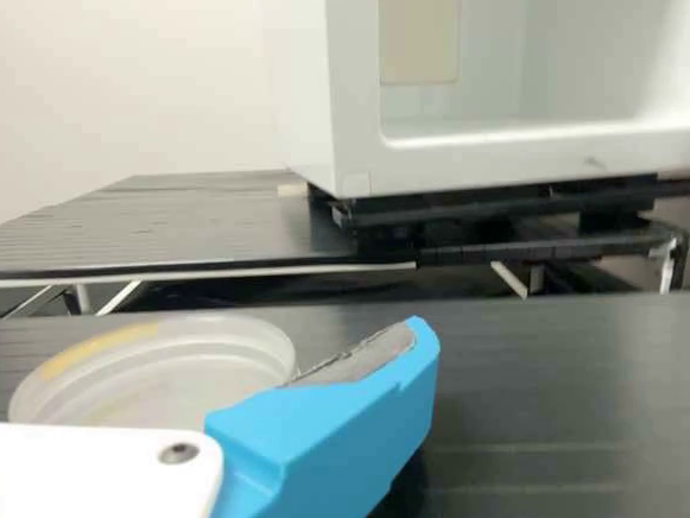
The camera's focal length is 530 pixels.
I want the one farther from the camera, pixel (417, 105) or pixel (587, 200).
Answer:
pixel (417, 105)
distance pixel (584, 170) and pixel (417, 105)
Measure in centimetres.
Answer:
25.6
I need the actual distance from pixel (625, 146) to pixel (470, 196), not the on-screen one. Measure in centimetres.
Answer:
11.6
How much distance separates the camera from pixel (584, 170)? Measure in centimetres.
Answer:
38.5
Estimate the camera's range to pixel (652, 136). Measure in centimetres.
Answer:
39.0
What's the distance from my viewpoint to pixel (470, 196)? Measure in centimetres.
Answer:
38.7
